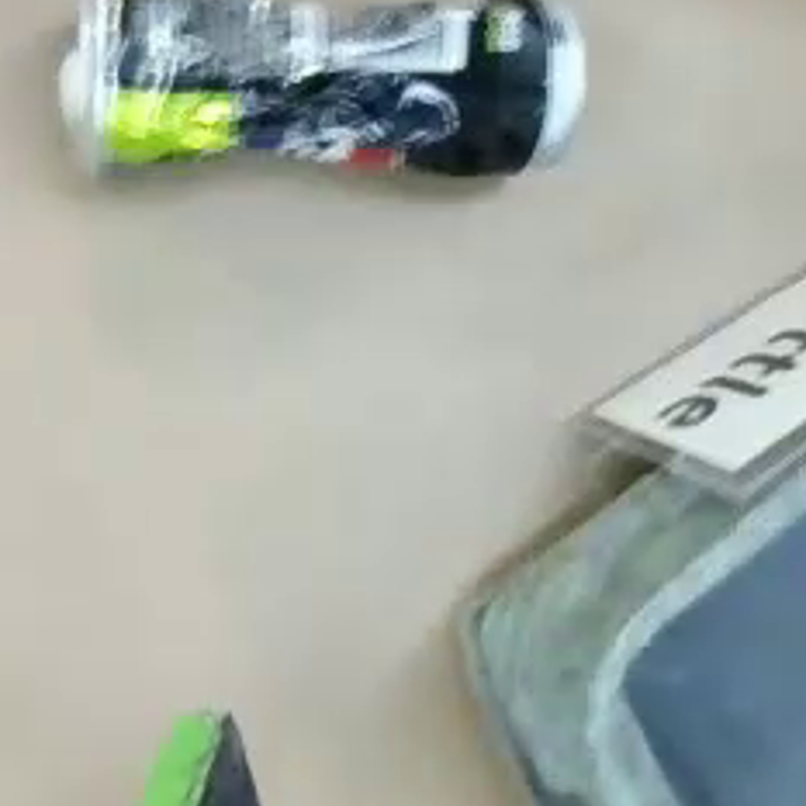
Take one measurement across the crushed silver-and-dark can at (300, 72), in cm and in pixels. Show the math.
True size: about 13.6 cm
Endpoints: (64, 68), (582, 78)
Apparent size = sqrt((582 - 64)^2 + (78 - 68)^2) = 518 px
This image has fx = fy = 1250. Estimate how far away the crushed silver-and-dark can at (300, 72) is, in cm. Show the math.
Distance from the camera = focal length * true size / apparent size = 1250 * 13.6 / 518 = 32.8 cm
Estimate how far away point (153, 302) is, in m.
0.347
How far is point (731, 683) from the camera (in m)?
0.367
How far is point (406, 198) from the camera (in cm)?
36.6
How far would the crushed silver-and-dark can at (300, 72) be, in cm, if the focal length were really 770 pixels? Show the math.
Distance from the camera = focal length * true size / apparent size = 770 * 13.6 / 518 = 20.2 cm
